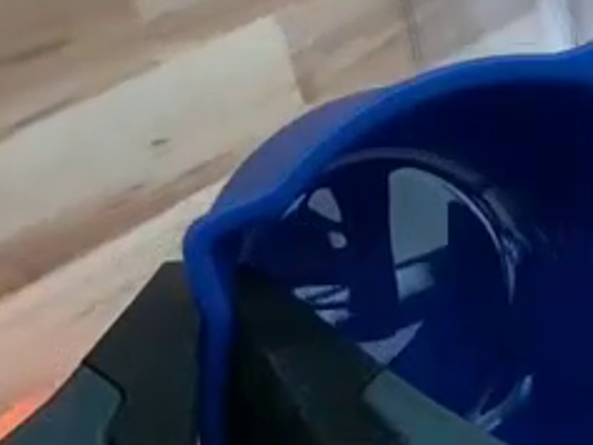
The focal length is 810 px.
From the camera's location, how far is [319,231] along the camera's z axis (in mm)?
138

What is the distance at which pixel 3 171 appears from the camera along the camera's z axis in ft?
0.73

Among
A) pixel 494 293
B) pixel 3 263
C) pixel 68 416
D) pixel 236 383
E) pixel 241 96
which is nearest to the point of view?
pixel 68 416

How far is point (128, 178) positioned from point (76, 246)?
27mm

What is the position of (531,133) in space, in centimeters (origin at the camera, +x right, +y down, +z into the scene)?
(3.5, -1.4, 13.1)

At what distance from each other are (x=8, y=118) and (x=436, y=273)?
13.4 centimetres

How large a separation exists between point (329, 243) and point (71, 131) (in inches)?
4.83

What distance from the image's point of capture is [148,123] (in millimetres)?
249

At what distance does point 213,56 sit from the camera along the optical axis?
0.852 ft

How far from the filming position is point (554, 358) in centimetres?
14.6

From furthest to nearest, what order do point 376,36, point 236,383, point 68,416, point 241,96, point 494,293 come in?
point 376,36 > point 241,96 > point 494,293 > point 236,383 > point 68,416

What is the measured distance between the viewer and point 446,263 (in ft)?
0.48

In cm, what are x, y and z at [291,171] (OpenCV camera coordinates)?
(-0.1, -0.6, 9.4)

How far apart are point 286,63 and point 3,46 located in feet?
0.33

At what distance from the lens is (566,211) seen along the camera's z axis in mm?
140

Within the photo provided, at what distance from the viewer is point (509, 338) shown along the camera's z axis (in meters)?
0.15

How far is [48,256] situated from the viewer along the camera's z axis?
238 mm

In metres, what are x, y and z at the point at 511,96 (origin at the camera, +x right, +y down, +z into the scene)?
(0.029, -0.018, 0.119)

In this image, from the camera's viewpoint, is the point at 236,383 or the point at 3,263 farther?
the point at 3,263

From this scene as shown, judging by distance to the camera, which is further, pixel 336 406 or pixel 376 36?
pixel 376 36

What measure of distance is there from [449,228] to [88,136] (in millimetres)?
129

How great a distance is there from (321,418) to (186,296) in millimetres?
30
